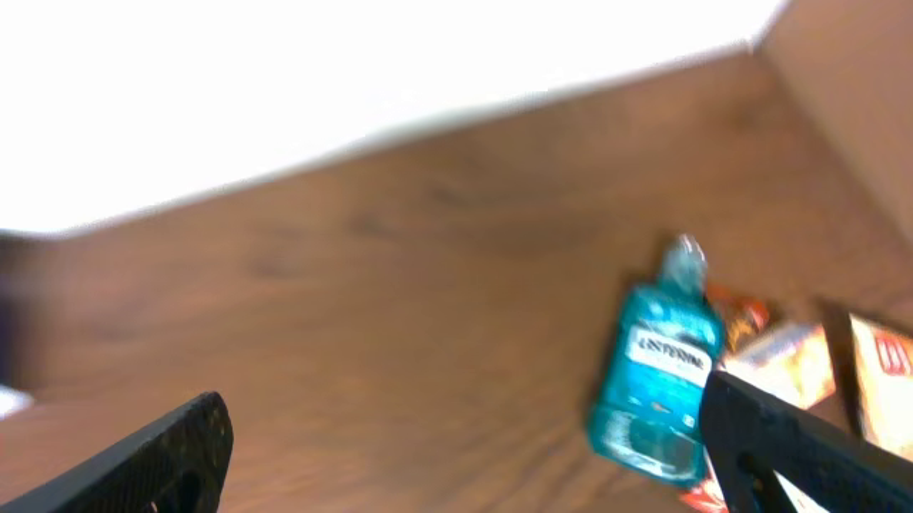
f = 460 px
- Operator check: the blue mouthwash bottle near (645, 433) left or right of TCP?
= right
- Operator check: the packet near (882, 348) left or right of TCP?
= right
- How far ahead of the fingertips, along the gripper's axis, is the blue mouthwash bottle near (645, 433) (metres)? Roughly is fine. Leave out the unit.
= 0.17
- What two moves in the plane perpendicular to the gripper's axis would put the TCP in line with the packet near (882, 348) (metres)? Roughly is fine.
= right 0.32, then down 0.13
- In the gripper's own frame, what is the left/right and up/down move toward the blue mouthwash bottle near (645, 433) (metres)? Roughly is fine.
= right 0.13, then down 0.18
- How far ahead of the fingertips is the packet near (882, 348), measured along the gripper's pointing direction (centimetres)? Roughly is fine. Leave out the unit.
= 21
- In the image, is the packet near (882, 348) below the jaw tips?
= no
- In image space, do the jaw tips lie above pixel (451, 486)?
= yes
